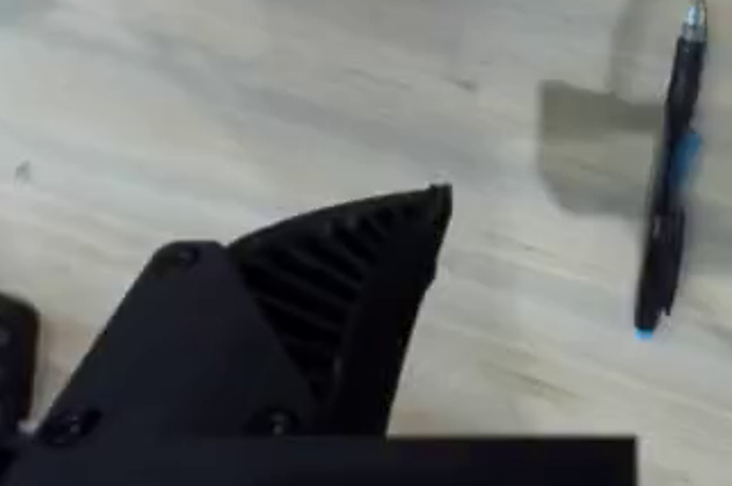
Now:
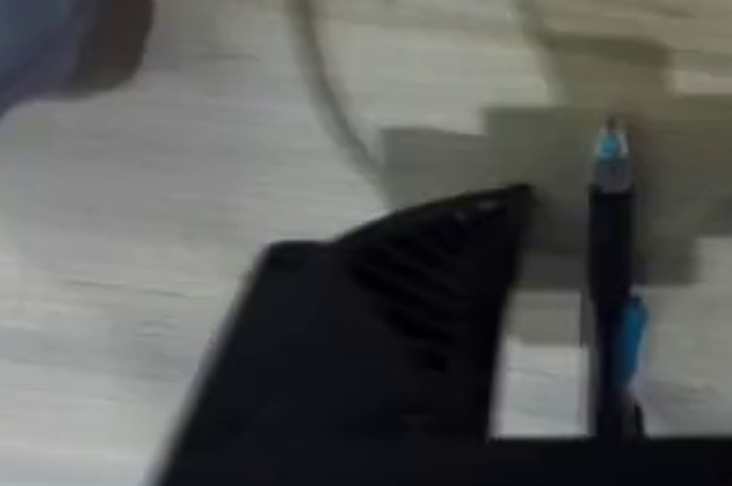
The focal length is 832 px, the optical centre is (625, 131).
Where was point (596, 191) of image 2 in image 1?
[683, 39]
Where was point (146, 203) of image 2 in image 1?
[416, 24]
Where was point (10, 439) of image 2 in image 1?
[282, 181]
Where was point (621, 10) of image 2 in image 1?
out of view
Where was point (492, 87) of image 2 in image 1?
out of view
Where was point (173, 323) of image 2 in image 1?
[408, 108]
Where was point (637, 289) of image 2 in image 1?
[697, 121]
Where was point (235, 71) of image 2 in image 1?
out of view
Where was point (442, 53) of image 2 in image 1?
out of view
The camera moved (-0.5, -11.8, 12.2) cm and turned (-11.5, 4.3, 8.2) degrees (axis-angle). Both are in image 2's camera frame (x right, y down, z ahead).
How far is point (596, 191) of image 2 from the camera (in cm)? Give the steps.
Match in image 1: (683, 39)
Lens distortion: small
Without the rotation = (683, 39) rotated by (11.5, -4.3, -8.2) degrees = (595, -139)
Parallax in y = -139 - 191 = -330 px
Pixels from centre = -139 - 131 = -270 px
Depth = (focal length × move down - pixels from centre × move ahead) / parallax = (832 × (-11.8) - (-270) × 12.2) / (-330) = (-9817.6 - (-3294)) / (-330) = -6523.6 / (-330) = 19.8 cm
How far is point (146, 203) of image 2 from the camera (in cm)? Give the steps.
Match in image 1: (416, 24)
Lens distortion: small
Without the rotation = (416, 24) rotated by (11.5, -4.3, -8.2) degrees = (311, -118)
Parallax in y = -118 - 203 = -321 px
Pixels from centre = -118 - 131 = -249 px
Depth = (focal length × move down - pixels from centre × move ahead) / parallax = (832 × (-11.8) - (-249) × 12.2) / (-321) = (-9817.6 - (-3037.8)) / (-321) = -6779.8 / (-321) = 21.1 cm
